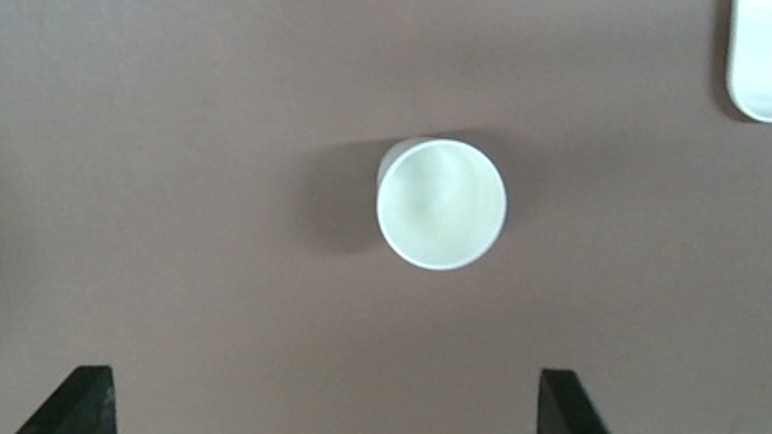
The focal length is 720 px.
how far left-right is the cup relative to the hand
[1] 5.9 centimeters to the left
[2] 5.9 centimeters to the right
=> [2]
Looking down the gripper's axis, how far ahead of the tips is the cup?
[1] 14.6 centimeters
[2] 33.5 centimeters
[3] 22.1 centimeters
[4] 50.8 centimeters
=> [2]
